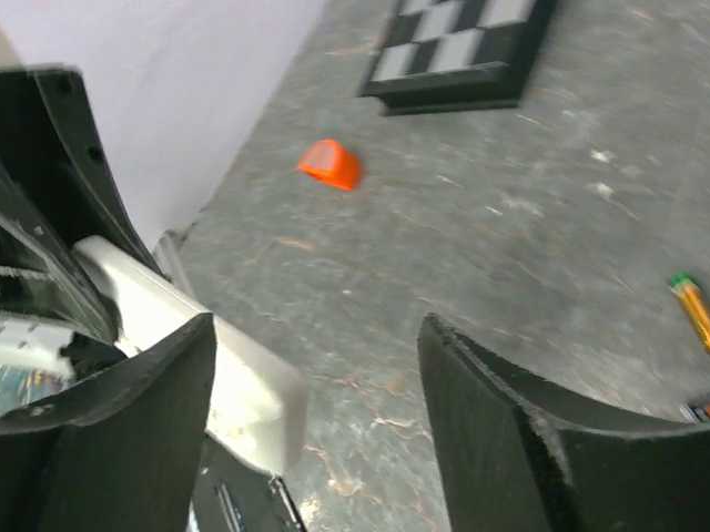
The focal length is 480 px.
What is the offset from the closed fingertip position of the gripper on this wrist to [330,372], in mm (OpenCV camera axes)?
(-11, 76, 270)

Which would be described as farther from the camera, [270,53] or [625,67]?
[270,53]

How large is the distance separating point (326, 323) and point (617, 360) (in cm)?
24.2

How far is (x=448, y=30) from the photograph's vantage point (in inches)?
16.16

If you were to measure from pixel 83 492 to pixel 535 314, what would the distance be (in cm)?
29.3

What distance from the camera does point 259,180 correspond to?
2.072 ft

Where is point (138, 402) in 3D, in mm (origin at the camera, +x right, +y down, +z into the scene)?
(-39, 24, 82)

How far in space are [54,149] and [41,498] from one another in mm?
200

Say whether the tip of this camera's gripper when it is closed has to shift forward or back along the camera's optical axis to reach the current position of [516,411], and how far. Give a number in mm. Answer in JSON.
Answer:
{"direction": "back", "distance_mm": 71}

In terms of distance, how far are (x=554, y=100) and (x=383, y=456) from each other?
29.0 cm

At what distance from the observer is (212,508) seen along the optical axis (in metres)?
0.46

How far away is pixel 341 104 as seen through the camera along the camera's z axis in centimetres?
55.8

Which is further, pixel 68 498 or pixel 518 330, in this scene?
pixel 518 330

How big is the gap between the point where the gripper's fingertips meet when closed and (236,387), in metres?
0.04

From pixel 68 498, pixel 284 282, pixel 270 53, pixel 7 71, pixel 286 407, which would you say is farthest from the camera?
pixel 270 53

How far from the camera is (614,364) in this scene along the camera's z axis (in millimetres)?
274

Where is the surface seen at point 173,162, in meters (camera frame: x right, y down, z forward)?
(-0.290, -0.166, 0.747)

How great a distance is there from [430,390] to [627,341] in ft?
0.62

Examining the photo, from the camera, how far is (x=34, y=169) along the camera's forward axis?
8.27 inches

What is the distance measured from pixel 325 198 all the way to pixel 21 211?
35.2 cm

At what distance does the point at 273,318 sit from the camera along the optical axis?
0.50m

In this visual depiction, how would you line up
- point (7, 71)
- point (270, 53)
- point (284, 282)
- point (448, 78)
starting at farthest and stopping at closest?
point (270, 53) > point (284, 282) > point (448, 78) > point (7, 71)

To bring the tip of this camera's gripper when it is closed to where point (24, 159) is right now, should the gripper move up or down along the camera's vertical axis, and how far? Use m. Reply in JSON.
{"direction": "up", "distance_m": 0.066}

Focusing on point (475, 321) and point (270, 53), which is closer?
point (475, 321)

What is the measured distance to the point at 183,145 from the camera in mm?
742

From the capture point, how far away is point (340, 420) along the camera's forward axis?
1.290ft

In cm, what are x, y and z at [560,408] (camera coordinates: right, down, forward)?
(3.3, 2.3, 7.9)
